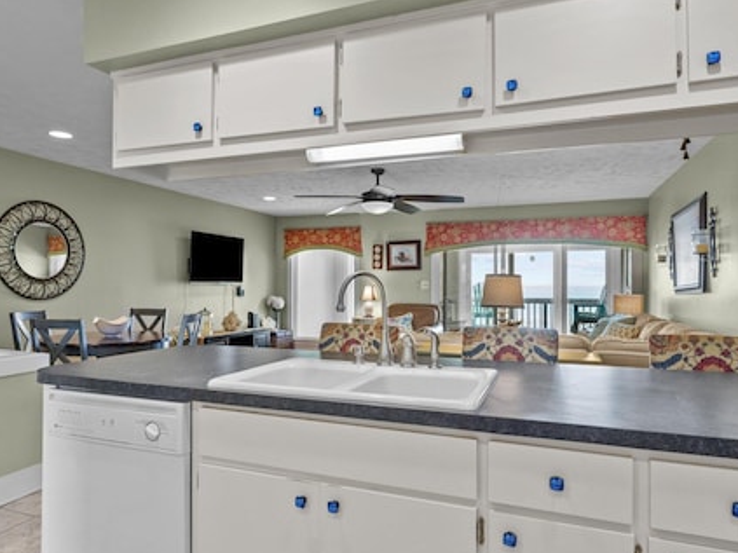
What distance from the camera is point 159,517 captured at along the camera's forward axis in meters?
1.56

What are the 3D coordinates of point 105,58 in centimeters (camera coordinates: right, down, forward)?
(-108, -89, 202)

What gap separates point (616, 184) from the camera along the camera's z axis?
5.87 meters

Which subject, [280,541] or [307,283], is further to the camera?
[307,283]

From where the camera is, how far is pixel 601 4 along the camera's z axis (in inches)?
58.7

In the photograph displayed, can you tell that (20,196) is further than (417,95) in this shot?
Yes

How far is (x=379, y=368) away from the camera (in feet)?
6.16

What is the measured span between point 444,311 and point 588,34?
6.50 meters

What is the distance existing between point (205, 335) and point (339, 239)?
119 inches

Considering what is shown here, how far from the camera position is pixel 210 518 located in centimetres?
151

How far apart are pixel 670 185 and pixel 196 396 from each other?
5.78m

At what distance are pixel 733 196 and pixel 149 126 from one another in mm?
3757

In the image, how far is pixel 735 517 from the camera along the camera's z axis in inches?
41.3

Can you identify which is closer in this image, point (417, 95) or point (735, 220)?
point (417, 95)

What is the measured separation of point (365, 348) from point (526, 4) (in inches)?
66.6

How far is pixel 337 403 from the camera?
135cm

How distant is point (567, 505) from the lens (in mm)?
1160

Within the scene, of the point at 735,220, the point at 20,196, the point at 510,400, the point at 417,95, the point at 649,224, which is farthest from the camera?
the point at 649,224

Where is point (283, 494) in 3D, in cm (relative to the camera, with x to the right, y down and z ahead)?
(-25, 63, 142)

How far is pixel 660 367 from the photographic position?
2.20 meters

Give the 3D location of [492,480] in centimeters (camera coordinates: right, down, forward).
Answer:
(30, 50, 122)

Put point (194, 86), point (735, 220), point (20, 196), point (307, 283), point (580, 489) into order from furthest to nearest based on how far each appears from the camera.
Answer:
point (307, 283) > point (20, 196) > point (735, 220) > point (194, 86) > point (580, 489)

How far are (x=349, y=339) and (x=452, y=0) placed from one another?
1.65 m
